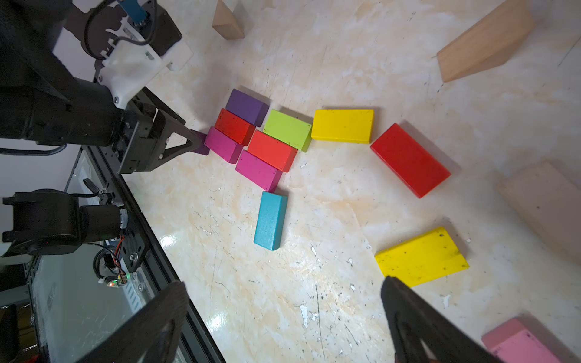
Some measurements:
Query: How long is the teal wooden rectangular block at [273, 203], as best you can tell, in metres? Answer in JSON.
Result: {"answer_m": 0.060}
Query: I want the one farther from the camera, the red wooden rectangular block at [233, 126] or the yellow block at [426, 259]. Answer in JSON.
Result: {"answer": "red wooden rectangular block"}
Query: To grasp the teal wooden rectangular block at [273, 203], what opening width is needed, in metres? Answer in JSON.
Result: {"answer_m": 0.032}
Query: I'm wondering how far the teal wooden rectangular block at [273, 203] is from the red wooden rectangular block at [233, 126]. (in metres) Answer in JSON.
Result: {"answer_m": 0.118}
